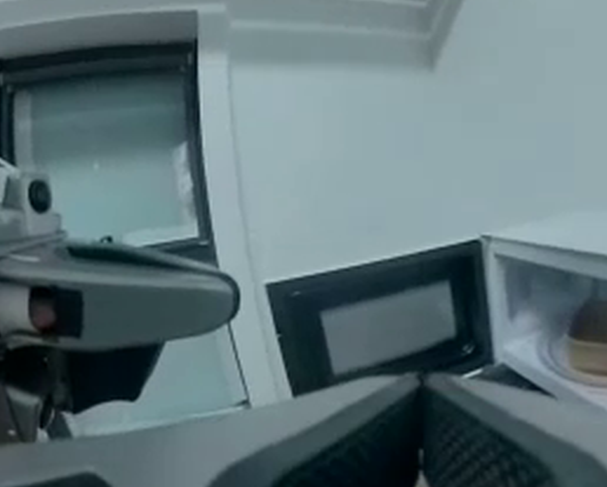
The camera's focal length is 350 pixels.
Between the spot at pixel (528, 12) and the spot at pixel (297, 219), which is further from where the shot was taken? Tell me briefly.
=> It's the spot at pixel (297, 219).
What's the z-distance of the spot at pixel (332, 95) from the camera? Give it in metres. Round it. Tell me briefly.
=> 1.4 meters from the camera.
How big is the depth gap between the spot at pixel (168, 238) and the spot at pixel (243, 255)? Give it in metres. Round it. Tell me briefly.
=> The spot at pixel (168, 238) is 0.2 meters farther back.
